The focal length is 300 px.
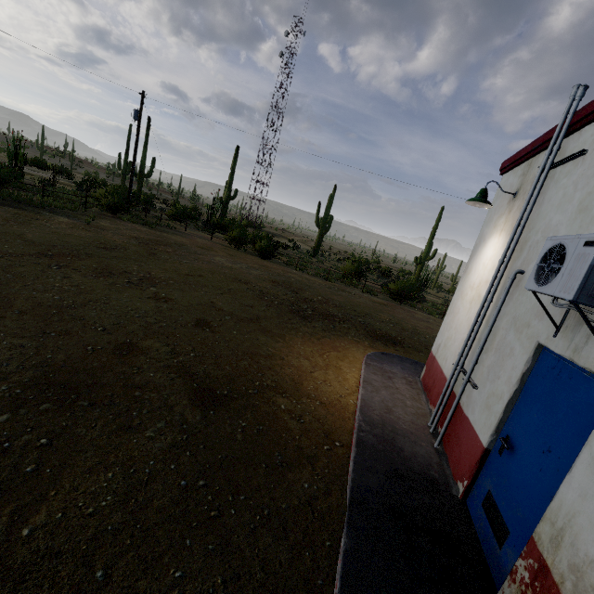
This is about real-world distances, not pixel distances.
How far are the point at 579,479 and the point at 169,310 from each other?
7052mm

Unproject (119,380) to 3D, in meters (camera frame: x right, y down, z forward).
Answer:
(-2.50, 1.17, 4.18)

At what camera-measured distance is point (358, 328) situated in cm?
1002

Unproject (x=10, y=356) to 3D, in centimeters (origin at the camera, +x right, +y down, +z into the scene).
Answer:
(-384, 80, 399)

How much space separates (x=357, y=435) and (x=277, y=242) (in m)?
29.8

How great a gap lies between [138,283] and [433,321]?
14.5m

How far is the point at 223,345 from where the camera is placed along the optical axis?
6043 millimetres

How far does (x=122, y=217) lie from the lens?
19.3m

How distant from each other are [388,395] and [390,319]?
7.12 m

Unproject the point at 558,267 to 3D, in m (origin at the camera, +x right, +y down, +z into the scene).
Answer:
(2.36, -0.26, 2.68)

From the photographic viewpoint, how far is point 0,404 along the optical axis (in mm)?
3236

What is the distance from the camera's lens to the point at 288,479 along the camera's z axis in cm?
335

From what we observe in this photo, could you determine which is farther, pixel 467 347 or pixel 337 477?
pixel 467 347

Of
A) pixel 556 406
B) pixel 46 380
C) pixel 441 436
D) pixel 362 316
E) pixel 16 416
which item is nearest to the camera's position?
pixel 556 406

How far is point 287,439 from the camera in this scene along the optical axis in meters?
3.97

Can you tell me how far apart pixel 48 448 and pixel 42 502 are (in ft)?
2.04

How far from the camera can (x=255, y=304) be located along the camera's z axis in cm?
927

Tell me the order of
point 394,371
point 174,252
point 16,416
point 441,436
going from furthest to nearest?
1. point 174,252
2. point 394,371
3. point 441,436
4. point 16,416

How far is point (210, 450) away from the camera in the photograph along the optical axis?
3447 millimetres

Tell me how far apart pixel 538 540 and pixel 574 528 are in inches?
15.9

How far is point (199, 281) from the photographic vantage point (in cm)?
1004

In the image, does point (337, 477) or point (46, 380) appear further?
point (46, 380)

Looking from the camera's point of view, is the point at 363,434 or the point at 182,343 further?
the point at 182,343
